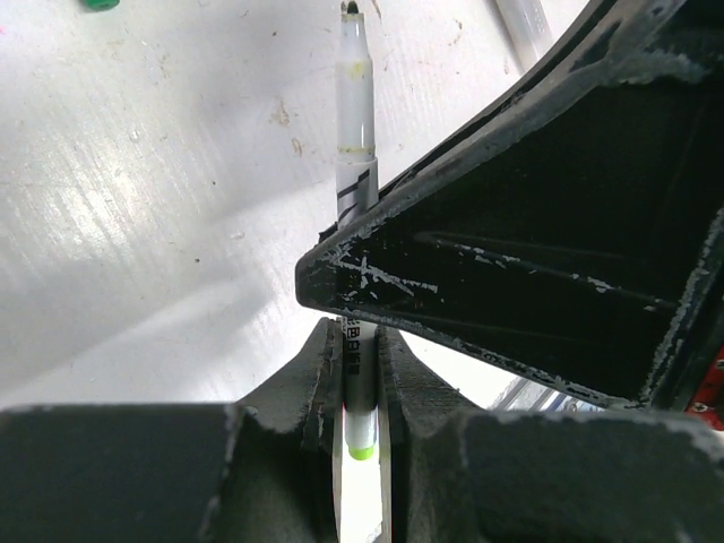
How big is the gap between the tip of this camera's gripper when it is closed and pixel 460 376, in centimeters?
12.6

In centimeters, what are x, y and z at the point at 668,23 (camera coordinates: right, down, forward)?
(4.1, -3.4, 5.9)

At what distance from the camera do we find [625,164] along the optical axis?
0.236 ft

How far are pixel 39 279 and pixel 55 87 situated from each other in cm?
5.4

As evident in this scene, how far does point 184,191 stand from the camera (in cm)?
14.6

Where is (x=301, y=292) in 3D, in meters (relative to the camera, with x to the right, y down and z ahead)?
(-0.015, 0.004, 0.110)

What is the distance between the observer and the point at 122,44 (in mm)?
130

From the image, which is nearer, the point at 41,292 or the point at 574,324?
the point at 574,324

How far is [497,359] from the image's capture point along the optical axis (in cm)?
9.7

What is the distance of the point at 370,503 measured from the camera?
0.221 metres

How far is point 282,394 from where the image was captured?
0.275 ft

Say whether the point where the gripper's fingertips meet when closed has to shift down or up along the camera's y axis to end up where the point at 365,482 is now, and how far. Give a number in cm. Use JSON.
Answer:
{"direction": "down", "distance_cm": 8.3}

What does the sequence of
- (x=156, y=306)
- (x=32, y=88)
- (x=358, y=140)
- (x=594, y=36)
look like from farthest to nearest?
1. (x=156, y=306)
2. (x=32, y=88)
3. (x=358, y=140)
4. (x=594, y=36)

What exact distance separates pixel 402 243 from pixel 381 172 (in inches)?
4.33

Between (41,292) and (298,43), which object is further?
(298,43)

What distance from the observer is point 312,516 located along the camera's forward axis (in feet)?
0.222

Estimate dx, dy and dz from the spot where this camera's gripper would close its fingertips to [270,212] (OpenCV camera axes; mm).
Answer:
(-35, -42, 18)

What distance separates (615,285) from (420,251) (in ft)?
0.124

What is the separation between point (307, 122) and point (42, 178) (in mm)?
90

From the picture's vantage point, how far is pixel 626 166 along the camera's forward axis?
72mm

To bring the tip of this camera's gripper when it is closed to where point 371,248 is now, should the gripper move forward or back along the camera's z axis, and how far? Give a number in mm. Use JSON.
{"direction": "back", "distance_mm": 51}

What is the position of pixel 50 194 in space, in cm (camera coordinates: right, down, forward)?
(-8.8, -2.3, 12.3)

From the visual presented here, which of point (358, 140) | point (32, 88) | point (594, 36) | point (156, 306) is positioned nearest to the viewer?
point (594, 36)

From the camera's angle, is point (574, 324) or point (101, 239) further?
point (101, 239)

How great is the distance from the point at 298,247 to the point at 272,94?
0.057m

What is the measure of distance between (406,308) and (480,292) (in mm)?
18

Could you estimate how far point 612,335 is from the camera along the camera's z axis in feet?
0.278
